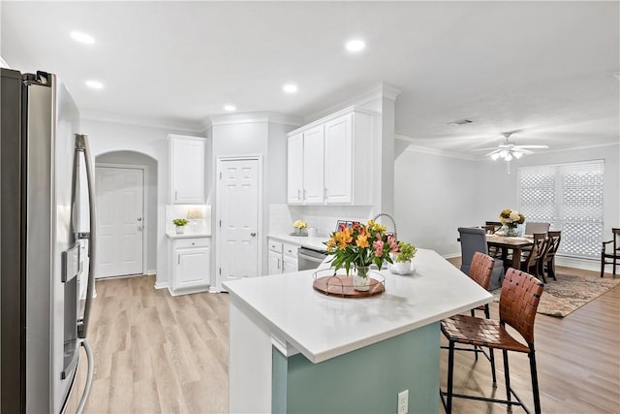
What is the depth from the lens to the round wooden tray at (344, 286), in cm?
166.8
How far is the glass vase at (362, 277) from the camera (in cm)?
161.7
